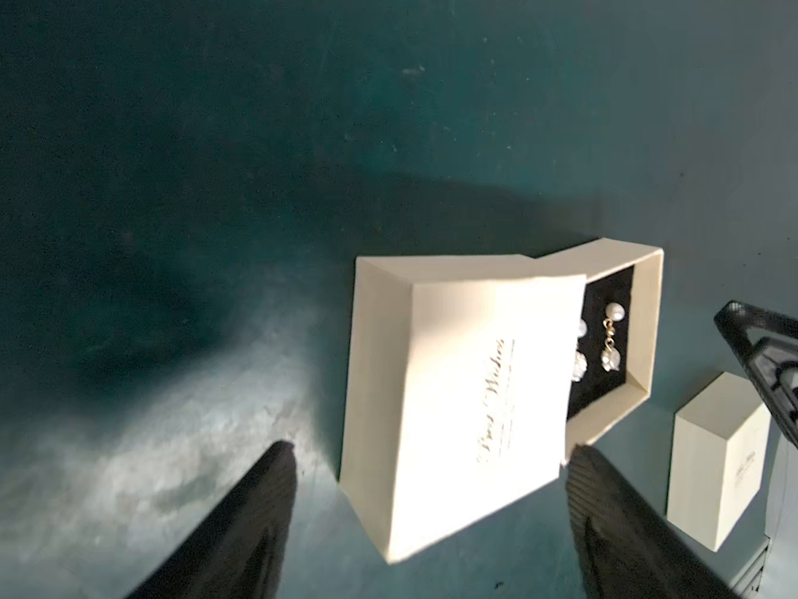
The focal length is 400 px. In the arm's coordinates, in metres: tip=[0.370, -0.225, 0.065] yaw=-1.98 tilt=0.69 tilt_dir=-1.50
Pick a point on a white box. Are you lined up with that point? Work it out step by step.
White box: pixel (723, 422)
Going straight down, the gripper lands at: (389, 424)
Gap right in the image ≈ 0.278 m
Gap up in the image ≈ -0.105 m
Image right, in the arm's axes = (cos(yaw), sin(yaw)) = (cos(-1.98), sin(-1.98)) = (-0.398, -0.917)
Image up, in the arm's axes = (-sin(yaw), cos(yaw)) = (0.917, -0.398)
Move = gap right * image right + gap up * image up = 0.278 * (-0.398, -0.917) + (-0.105) * (0.917, -0.398) = (-0.207, -0.213) m
Goal = tip + move = (0.370, -0.225) + (-0.207, -0.213) = (0.163, -0.438) m
Distance to move = sqrt((-0.207)^2 + (-0.213)^2) = 0.297 m
Lined up (within 0.02 m)? 0.297 >= 0.02, so no
